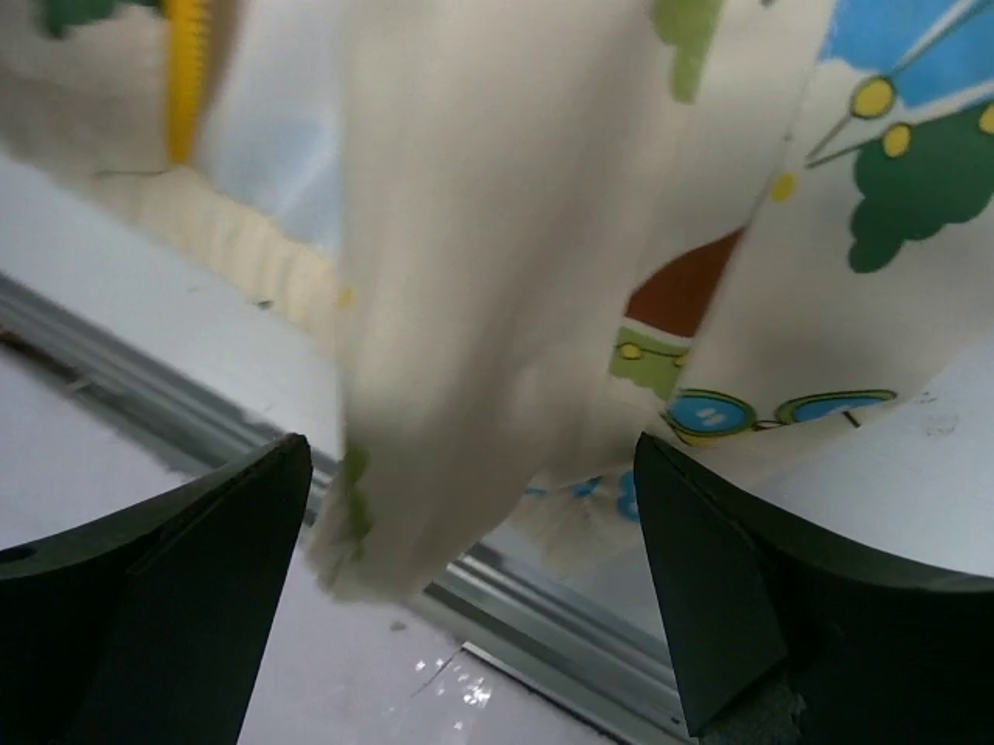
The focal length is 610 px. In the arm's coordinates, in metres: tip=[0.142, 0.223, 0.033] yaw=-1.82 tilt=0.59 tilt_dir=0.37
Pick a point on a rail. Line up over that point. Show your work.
Rail: at (606, 644)
Where the gripper would land: (471, 449)
Gap right in the image ≈ 0.033 m
Gap up in the image ≈ -0.081 m
Image right, in the arm's axes = (cos(yaw), sin(yaw)) = (cos(-1.82), sin(-1.82)) = (-0.247, -0.969)
Image up, in the arm's axes = (-sin(yaw), cos(yaw)) = (0.969, -0.247)
Move = gap right * image right + gap up * image up = 0.033 * (-0.247, -0.969) + (-0.081) * (0.969, -0.247) = (-0.087, -0.012) m
Target = tip + move = (0.142, 0.223) + (-0.087, -0.012) = (0.055, 0.211) m
Length of the move = sqrt((-0.087)^2 + (-0.012)^2) = 0.088 m
Lined up before moving (within 0.02 m)? 0.088 >= 0.02, so no
